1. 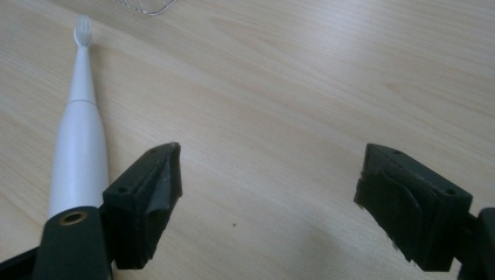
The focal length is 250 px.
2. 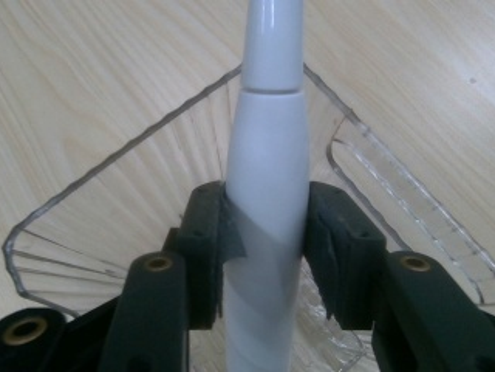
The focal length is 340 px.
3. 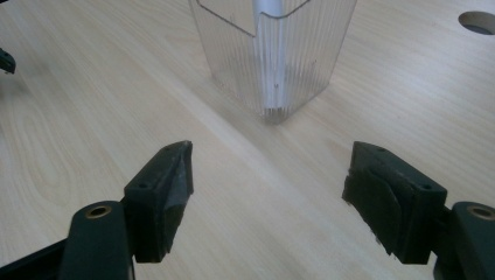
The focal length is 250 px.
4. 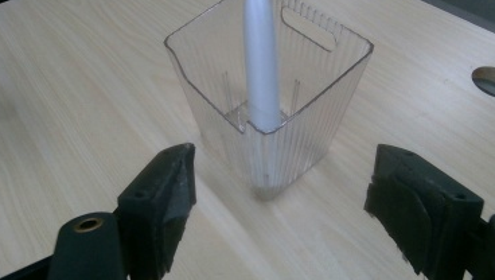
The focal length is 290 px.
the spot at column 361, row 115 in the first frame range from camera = 17 centimetres
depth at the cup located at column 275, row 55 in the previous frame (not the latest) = 16 centimetres
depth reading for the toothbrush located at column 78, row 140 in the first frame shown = 14 centimetres
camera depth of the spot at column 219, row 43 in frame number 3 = 21 centimetres
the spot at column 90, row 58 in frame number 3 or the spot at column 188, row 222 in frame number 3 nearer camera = the spot at column 188, row 222 in frame number 3
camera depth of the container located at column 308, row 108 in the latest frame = 16 centimetres
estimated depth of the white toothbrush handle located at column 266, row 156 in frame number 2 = 8 centimetres
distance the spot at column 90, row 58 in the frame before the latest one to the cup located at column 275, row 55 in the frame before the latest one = 26 centimetres
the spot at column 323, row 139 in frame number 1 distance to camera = 16 centimetres
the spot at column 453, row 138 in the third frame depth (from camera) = 21 centimetres
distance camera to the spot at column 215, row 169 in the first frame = 15 centimetres
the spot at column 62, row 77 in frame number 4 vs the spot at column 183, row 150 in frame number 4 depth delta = 25 centimetres
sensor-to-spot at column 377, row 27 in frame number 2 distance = 25 centimetres
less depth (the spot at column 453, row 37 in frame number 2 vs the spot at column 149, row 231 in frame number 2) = the spot at column 149, row 231 in frame number 2
